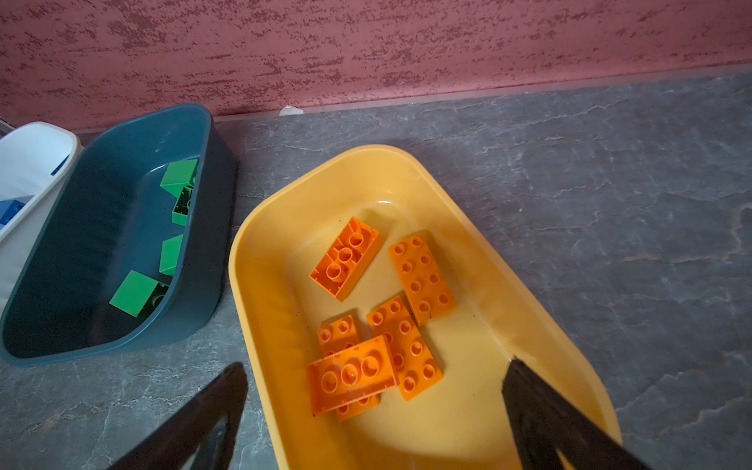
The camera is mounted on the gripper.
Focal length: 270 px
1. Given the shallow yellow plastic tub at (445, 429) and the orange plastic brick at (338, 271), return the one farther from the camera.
The orange plastic brick
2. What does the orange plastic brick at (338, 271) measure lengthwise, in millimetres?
~64 millimetres
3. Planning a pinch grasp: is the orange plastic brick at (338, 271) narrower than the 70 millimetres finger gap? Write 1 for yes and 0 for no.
1
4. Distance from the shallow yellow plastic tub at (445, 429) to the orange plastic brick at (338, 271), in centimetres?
~13.4 centimetres
